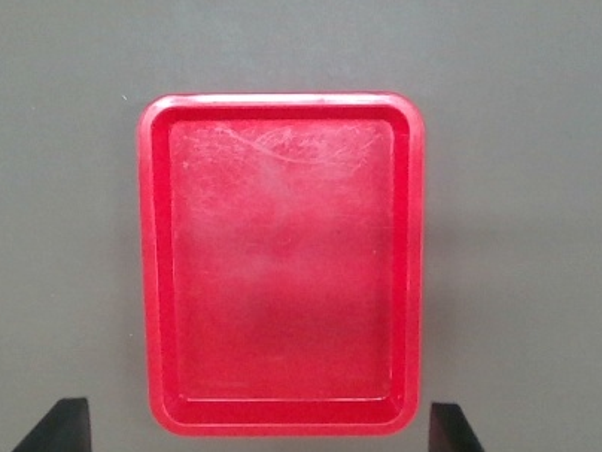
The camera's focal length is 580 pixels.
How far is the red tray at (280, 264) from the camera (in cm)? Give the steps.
Actual size ≈ 33.0 cm
Opposite edges: (280, 94), (280, 434)
Apparent size = 434 - 94 = 340 px
Distance from the camera = focal length * actual size / apparent size = 580 * 33.0 / 340 = 56.3 cm
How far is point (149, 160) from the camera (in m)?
0.54
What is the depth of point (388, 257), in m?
0.58
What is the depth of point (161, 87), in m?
0.56
